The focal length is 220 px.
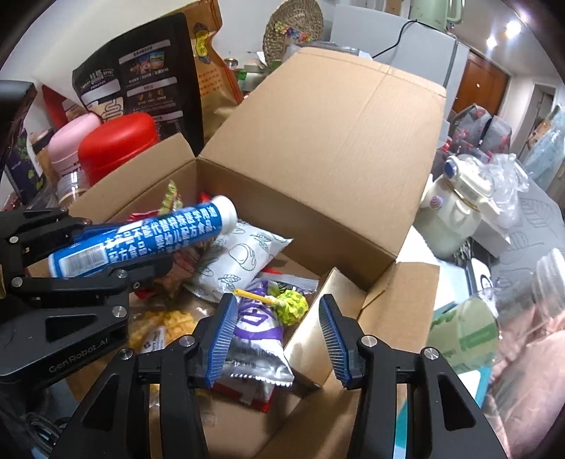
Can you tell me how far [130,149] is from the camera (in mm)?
163

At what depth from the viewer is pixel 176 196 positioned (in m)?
0.165

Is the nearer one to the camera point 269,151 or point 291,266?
point 269,151

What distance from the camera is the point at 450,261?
0.272 meters

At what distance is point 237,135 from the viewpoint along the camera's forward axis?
218 millimetres

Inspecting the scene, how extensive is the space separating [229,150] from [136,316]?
19.8 cm

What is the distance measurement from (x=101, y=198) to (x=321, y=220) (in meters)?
0.208

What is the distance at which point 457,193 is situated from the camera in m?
0.202

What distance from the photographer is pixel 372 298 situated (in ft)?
0.563

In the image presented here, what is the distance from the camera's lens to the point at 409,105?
0.178 meters

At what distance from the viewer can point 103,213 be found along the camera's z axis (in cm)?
15.7

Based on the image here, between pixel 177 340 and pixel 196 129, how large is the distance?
0.271 metres

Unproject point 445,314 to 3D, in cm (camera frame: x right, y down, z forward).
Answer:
(14.3, 6.3, 13.7)

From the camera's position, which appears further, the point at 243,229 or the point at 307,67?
the point at 307,67

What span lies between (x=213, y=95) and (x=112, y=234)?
230 mm

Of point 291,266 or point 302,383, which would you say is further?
point 291,266

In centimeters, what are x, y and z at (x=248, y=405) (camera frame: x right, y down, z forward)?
(-2.6, 14.7, 15.2)
